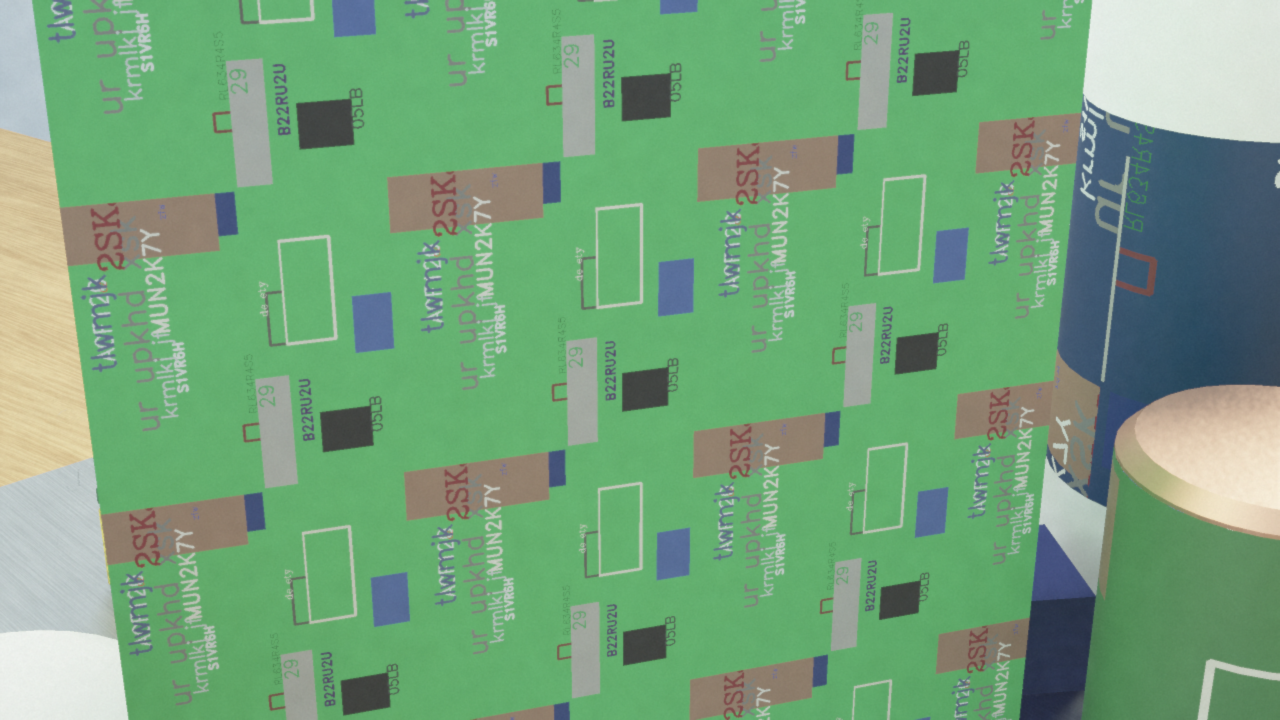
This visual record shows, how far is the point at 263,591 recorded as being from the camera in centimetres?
36.0

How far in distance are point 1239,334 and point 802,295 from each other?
17.0cm

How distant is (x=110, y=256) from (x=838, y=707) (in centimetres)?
19.9

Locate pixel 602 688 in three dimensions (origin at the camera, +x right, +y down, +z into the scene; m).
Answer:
(-0.008, 0.073, 0.396)

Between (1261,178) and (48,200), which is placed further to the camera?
(48,200)

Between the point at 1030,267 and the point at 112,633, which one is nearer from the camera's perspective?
the point at 1030,267

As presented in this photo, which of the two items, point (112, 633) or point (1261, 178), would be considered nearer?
point (1261, 178)

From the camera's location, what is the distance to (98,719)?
0.48 m

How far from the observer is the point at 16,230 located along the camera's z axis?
0.87 metres

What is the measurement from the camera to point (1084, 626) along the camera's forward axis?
49.7 cm

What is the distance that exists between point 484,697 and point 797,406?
93 mm

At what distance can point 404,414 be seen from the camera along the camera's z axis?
35.5cm

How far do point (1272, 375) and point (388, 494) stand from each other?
0.851 ft

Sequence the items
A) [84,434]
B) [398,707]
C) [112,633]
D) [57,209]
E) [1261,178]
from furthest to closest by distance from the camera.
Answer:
[57,209] → [84,434] → [112,633] → [1261,178] → [398,707]

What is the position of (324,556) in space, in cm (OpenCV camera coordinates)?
(-6.4, 4.0, 36.2)

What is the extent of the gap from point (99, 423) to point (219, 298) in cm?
3.3

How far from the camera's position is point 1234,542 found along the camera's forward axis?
0.38 metres

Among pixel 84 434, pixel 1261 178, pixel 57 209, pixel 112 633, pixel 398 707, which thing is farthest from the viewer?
pixel 57 209

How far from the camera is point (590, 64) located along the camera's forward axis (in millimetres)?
339

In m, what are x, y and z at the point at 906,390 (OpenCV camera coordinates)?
(0.058, 0.007, 0.391)

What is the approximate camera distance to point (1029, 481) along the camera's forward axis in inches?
16.18

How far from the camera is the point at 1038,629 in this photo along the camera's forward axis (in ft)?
1.63

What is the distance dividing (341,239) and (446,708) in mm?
110
